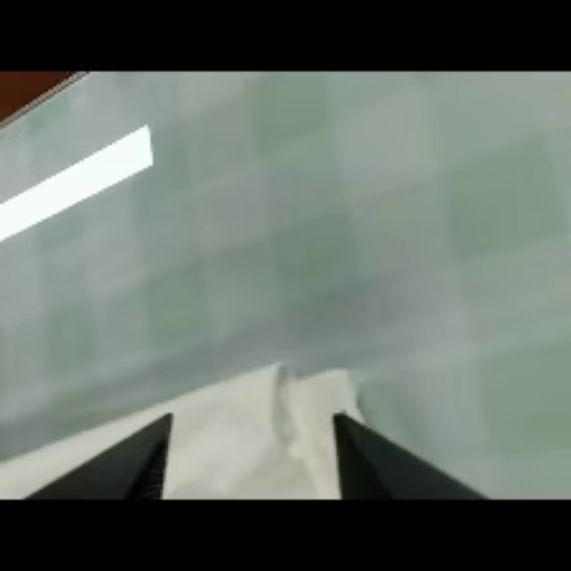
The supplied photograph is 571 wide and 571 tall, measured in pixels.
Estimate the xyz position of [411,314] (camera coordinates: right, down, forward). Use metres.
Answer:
(0.066, -0.001, 0.234)

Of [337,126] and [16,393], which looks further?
[16,393]

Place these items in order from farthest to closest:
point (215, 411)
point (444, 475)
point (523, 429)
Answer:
point (215, 411)
point (523, 429)
point (444, 475)

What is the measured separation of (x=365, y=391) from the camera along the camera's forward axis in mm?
242

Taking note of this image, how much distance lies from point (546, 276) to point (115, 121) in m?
0.23

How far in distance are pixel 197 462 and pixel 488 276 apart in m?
0.15

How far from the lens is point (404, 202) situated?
0.783 feet

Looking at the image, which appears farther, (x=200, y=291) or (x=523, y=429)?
(x=200, y=291)

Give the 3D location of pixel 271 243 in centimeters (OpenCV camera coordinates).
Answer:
(1.1, -3.4, 26.9)

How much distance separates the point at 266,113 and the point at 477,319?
135mm

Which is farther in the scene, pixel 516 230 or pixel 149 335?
pixel 149 335

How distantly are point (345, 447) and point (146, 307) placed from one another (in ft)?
0.53

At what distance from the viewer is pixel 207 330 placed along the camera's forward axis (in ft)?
0.94

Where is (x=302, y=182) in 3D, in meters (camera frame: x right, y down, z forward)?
(0.024, -0.061, 0.263)

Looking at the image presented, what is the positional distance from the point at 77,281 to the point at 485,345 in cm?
22.0

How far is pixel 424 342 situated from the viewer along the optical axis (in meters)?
0.23

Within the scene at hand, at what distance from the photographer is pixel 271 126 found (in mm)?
272

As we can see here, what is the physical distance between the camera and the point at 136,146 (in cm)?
31.7

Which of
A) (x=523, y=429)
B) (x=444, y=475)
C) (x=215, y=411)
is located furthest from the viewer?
(x=215, y=411)

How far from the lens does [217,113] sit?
288 millimetres

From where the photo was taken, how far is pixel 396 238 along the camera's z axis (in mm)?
240

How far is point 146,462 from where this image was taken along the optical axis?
0.16 metres

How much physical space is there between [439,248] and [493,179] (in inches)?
1.25
